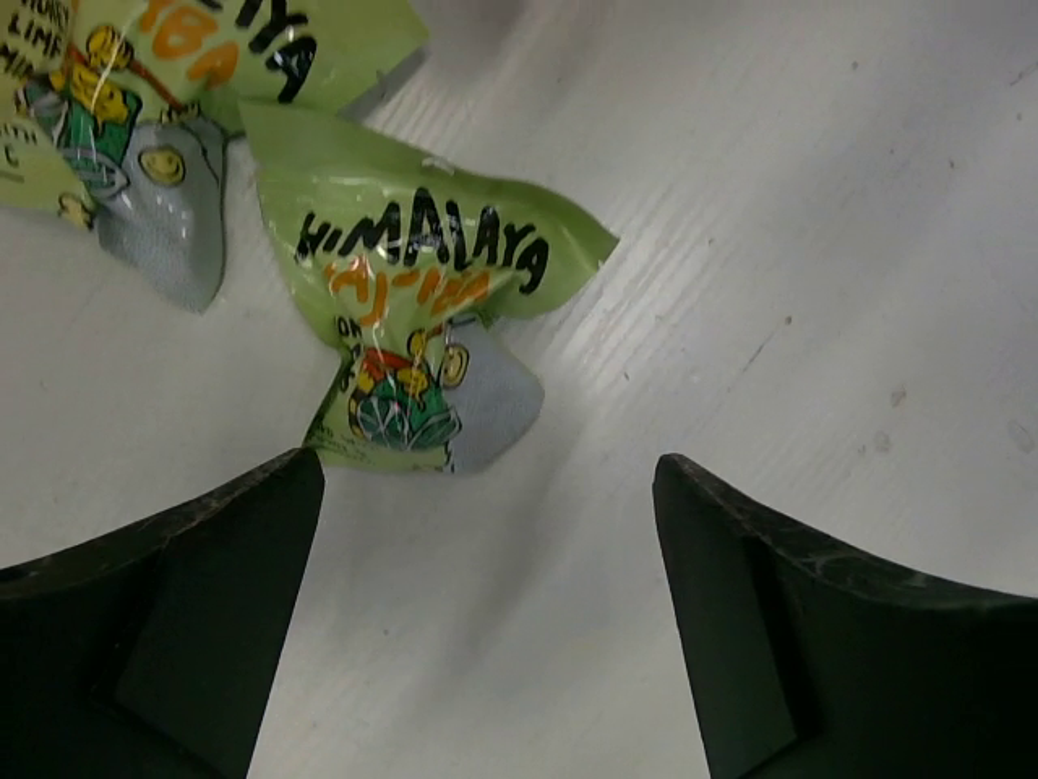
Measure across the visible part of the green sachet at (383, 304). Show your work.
Physical size ≈ 8.5 cm
Opposite edges: (330, 461), (434, 158)
Size in pixels = √((434 - 330)² + (461 - 158)²) = 320 px
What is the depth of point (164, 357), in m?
0.165
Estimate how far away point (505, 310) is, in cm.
15.6
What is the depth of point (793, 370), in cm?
19.6
